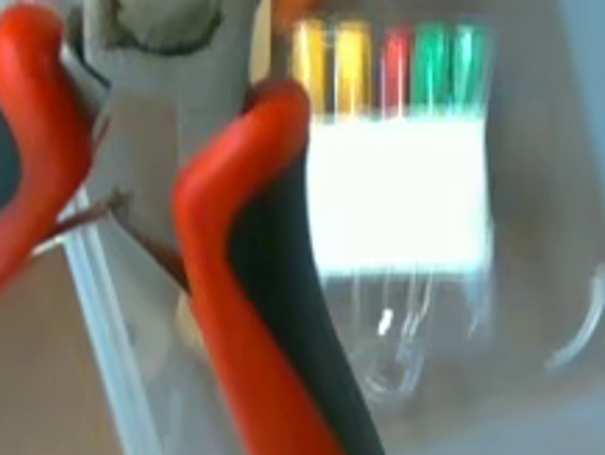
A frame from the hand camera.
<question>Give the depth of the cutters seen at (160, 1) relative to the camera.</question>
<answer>7.1 centimetres</answer>
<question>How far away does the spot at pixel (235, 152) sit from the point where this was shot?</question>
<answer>7.2 centimetres</answer>
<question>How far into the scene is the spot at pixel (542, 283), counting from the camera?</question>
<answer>33.8 centimetres</answer>
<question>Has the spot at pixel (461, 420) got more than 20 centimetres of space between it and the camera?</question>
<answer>yes</answer>
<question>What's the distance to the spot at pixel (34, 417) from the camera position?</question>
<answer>32.0 centimetres</answer>
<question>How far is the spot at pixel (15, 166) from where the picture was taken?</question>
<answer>7.4 centimetres</answer>
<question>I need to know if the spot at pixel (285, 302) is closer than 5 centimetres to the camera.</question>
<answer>no</answer>
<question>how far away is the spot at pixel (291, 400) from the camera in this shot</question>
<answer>7.8 centimetres</answer>
